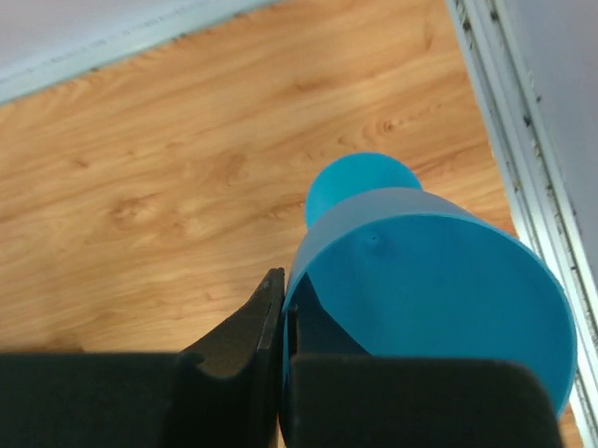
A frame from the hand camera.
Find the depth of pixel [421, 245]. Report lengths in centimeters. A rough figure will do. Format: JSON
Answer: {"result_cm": 16}
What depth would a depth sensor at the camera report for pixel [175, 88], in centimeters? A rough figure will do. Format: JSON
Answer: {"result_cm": 43}
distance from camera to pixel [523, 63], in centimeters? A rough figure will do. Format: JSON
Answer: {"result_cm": 42}
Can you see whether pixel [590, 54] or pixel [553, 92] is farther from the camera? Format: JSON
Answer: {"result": "pixel [553, 92]"}
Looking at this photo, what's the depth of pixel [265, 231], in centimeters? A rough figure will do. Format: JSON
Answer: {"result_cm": 42}
